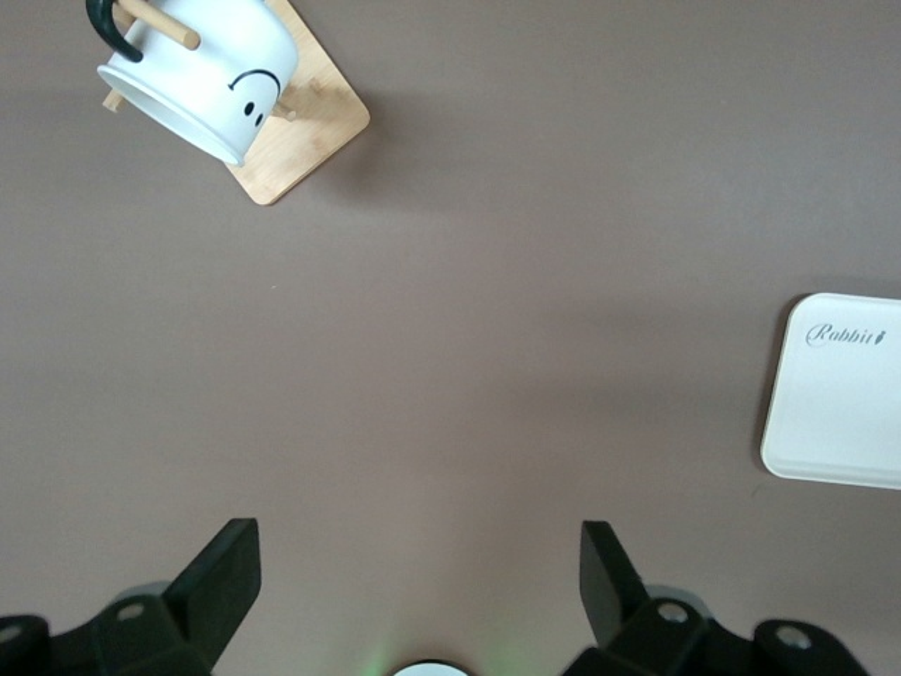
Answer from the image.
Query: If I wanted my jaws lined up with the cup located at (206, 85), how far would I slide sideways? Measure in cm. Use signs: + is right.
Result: -13.6
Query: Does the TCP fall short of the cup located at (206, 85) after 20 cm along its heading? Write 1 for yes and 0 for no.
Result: 0
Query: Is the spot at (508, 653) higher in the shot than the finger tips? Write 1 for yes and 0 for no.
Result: 0
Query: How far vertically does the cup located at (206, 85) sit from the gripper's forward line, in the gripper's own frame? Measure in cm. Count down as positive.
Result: -20.0
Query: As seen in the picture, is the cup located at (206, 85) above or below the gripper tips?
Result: above
